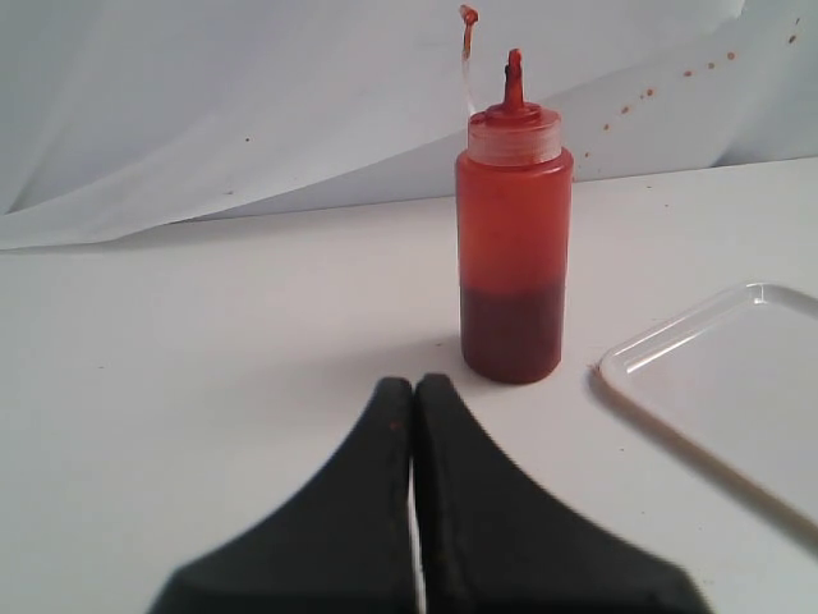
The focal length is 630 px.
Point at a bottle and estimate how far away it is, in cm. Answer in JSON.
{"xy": [515, 169], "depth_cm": 34.2}
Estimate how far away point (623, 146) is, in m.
0.67
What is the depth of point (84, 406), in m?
0.42
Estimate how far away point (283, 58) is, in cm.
56.5
